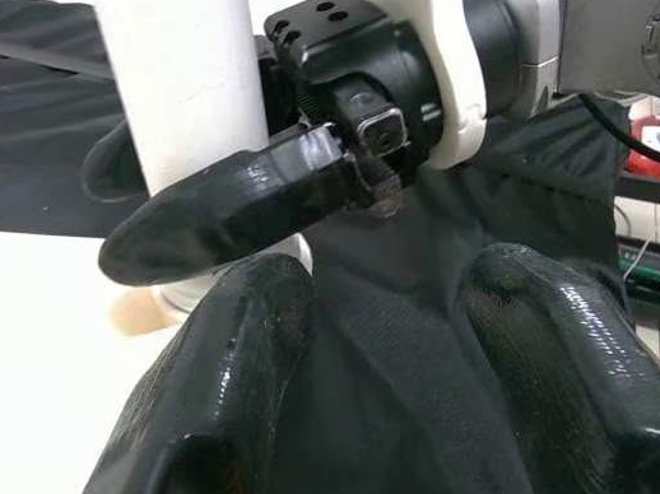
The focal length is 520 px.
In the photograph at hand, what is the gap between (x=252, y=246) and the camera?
0.409 ft

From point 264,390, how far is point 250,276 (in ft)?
0.066

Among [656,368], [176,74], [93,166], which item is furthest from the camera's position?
[93,166]

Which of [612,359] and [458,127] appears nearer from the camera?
[612,359]

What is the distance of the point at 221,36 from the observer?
11.4 centimetres

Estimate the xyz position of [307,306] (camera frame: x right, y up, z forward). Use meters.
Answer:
(-0.004, -0.011, 0.099)

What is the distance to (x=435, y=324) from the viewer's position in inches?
7.88

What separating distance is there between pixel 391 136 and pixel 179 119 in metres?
0.051

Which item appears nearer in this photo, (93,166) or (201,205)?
(201,205)

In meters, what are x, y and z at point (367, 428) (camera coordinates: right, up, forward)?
(0.013, -0.060, 0.173)

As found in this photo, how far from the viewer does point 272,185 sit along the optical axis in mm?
119

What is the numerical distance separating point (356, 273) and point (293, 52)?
4.38 inches

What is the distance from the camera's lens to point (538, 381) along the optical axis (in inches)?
2.72

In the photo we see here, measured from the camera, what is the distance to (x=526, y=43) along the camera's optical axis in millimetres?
153

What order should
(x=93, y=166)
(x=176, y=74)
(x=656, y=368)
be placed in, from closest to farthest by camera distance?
1. (x=656, y=368)
2. (x=176, y=74)
3. (x=93, y=166)

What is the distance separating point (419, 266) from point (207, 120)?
12.8cm

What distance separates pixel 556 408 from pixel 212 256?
0.085 meters

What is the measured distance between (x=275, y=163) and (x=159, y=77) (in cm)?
3.2

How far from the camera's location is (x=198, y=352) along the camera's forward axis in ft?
0.214

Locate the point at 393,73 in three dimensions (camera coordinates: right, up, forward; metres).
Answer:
(0.016, 0.044, 0.131)

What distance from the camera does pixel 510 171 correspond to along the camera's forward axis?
274 mm

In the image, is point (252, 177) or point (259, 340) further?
point (252, 177)

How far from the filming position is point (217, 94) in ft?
0.390
